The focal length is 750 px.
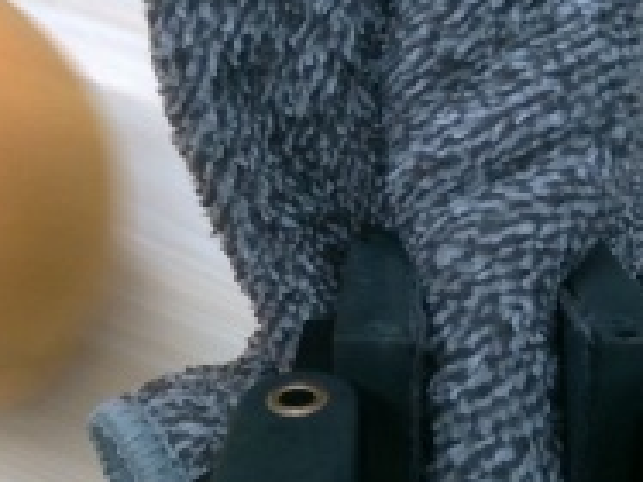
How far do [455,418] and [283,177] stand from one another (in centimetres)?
3.5

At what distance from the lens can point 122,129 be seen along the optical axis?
9.56 inches

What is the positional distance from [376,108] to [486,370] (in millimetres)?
35

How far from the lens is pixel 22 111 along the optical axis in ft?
0.507

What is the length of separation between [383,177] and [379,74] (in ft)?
0.042

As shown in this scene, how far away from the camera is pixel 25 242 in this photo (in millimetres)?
157

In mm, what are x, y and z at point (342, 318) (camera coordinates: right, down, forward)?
(2, 8, 78)

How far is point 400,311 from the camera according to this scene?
7.8 cm

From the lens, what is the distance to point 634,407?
2.83 inches

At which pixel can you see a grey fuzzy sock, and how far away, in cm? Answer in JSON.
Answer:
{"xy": [434, 77], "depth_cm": 8.8}

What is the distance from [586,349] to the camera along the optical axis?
0.237 ft

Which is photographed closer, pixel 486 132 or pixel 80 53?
pixel 486 132

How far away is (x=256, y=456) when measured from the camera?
0.064 meters

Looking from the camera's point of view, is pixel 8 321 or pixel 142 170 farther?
pixel 142 170

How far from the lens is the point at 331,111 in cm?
9.1

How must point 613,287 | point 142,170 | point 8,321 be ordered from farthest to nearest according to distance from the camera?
point 142,170
point 8,321
point 613,287

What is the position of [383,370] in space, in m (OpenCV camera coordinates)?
(0.006, 0.013, 0.074)
